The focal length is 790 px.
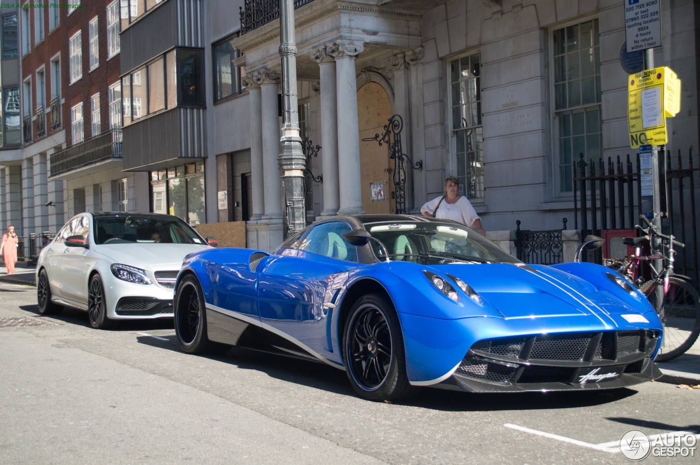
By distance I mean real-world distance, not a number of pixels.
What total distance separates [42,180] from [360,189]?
30358 millimetres

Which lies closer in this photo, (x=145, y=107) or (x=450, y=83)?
(x=450, y=83)

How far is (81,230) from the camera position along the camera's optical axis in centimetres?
1168

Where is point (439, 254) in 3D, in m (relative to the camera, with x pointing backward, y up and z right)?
(-6.19, -0.18, 0.71)

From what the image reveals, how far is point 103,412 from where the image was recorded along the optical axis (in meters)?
5.43

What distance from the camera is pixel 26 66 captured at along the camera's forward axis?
4222cm

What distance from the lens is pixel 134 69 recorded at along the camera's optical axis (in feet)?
87.6

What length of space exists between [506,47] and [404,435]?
10714 millimetres

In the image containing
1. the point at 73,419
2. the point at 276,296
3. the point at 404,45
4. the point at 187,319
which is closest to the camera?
the point at 73,419

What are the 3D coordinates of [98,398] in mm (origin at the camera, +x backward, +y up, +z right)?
(-5922, -1245, -1892)

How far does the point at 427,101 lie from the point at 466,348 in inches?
447

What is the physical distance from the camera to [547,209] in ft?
43.2

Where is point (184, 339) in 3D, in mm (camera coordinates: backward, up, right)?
(-8273, -1119, -1736)

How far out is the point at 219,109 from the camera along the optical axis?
23.6 meters

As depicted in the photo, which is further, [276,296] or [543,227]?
[543,227]

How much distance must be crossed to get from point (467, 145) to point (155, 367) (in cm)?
941

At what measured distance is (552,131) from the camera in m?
13.4

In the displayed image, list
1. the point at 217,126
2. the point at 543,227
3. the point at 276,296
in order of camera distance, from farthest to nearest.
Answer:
the point at 217,126
the point at 543,227
the point at 276,296

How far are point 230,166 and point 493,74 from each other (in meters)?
11.0

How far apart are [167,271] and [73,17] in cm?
2824

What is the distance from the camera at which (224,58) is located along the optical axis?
2339 centimetres

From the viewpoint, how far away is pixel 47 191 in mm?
40906

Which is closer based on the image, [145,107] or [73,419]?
[73,419]
